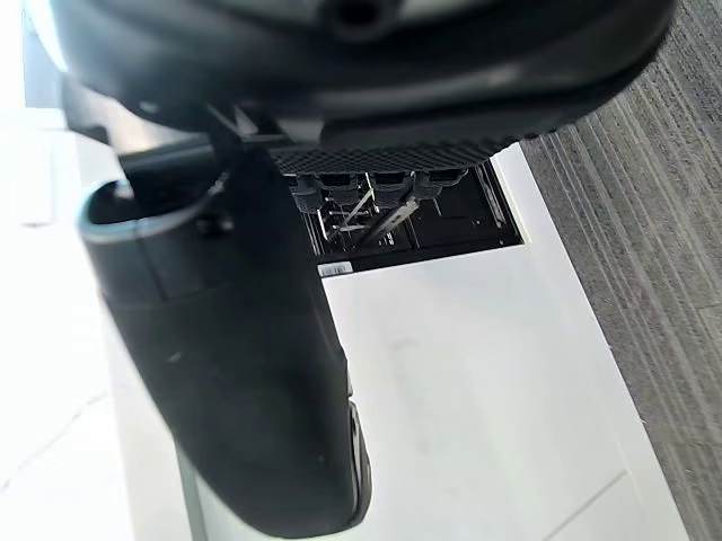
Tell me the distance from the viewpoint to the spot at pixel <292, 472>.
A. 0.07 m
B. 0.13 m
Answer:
A
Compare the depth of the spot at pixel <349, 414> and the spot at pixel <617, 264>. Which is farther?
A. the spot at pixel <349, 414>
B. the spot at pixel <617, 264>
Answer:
B
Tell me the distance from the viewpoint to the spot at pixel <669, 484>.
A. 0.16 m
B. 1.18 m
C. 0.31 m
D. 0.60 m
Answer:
D
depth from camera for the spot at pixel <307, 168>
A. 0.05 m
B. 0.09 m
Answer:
B
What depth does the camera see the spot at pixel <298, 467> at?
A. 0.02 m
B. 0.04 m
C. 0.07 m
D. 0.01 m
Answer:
C
